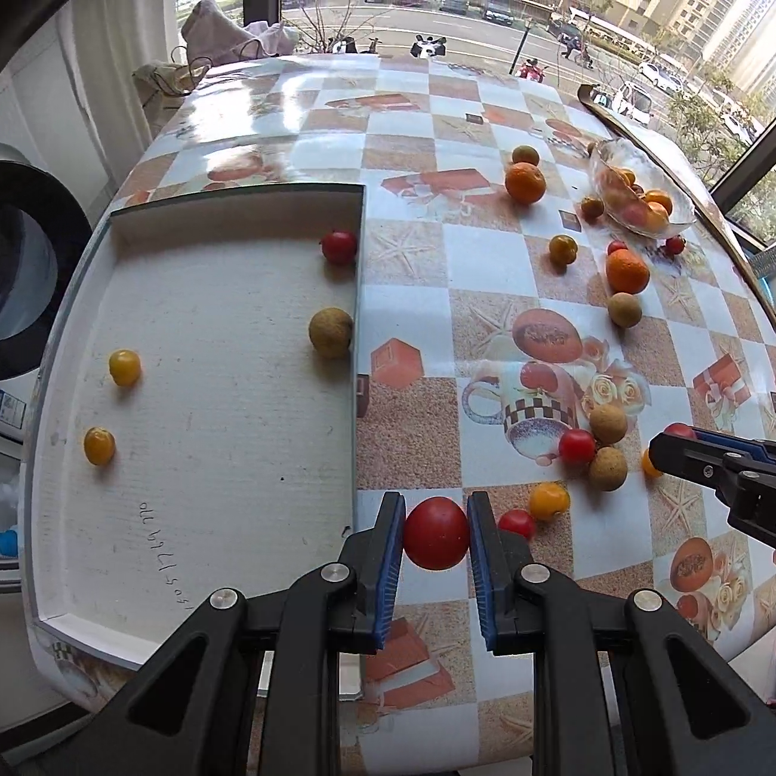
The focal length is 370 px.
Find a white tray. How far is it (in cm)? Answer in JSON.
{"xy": [228, 483], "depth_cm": 16.6}
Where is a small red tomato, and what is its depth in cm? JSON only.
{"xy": [517, 521], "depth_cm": 18.1}
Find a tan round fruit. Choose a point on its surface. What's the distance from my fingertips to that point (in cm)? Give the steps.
Where the fingertips would meet: at (435, 504), depth ≈ 13.1 cm
Tan round fruit: at (331, 327), depth ≈ 18.1 cm
Ahead = object depth - fingertip depth = 18.1 - 13.1 = 5.0 cm
Right of the fingertips ≈ -5.4 cm
Down from the fingertips ≈ -7.6 cm
Straight-line distance = sqrt(ahead^2 + right^2 + down^2) = sqrt(5.0^2 + (-5.4)^2 + (-7.6)^2) = 10.6 cm
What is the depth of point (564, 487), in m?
0.207
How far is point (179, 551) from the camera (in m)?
0.148
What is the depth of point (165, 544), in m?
0.147
